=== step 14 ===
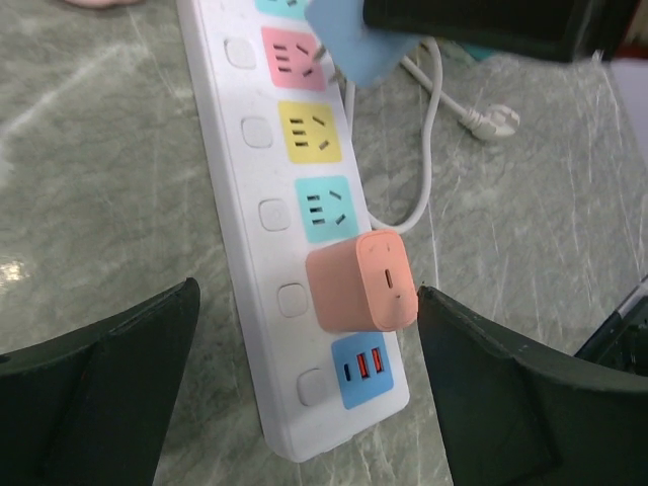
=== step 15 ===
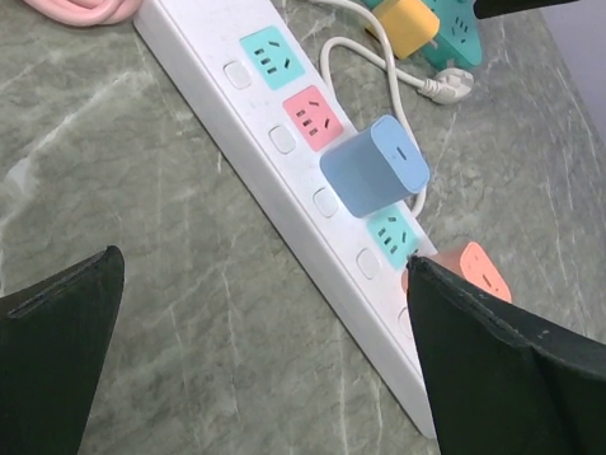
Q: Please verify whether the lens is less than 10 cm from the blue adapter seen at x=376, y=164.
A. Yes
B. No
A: B
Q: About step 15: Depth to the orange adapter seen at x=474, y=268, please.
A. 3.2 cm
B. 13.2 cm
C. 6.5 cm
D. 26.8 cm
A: D
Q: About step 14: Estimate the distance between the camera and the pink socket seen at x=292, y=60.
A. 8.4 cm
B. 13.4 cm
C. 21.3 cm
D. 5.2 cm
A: C
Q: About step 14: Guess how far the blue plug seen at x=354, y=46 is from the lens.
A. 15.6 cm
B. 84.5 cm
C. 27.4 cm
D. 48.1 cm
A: A
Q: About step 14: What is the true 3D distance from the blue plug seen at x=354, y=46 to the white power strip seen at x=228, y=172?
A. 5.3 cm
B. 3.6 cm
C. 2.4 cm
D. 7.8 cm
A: D
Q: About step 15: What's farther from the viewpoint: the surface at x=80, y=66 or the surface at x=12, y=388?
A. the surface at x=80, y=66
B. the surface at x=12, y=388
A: A
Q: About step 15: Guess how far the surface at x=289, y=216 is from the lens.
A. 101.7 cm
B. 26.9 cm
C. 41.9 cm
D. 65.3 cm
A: B
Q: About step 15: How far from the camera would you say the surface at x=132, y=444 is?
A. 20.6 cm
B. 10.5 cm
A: A
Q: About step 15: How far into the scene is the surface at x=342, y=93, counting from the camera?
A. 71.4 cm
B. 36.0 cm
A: B
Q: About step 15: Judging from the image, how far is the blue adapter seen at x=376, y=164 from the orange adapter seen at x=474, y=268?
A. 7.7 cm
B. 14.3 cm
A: A
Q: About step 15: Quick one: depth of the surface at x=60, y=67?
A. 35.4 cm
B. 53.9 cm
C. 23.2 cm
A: C
